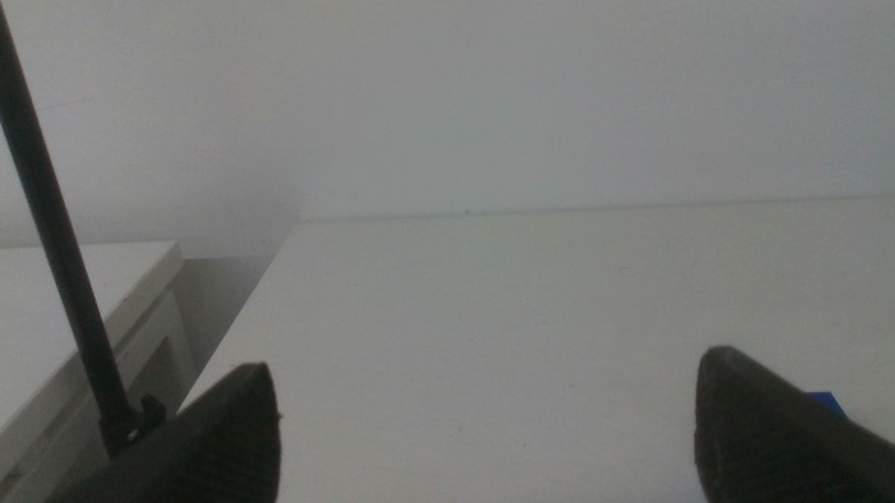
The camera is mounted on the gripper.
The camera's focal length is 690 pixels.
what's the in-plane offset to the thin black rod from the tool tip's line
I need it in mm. 261 mm left and 7 mm up
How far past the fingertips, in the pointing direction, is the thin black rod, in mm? 291 mm
